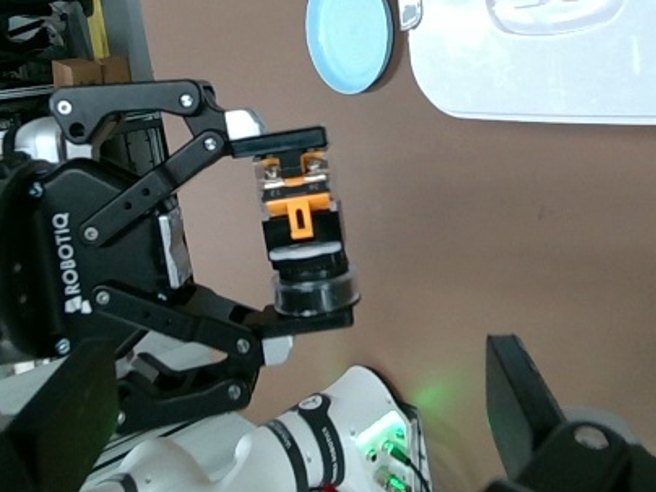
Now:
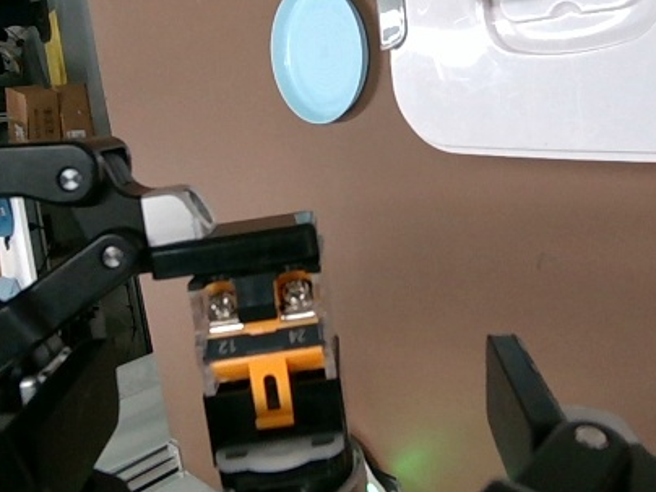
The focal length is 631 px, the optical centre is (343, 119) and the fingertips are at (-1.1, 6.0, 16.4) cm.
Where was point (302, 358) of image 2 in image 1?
[317, 200]
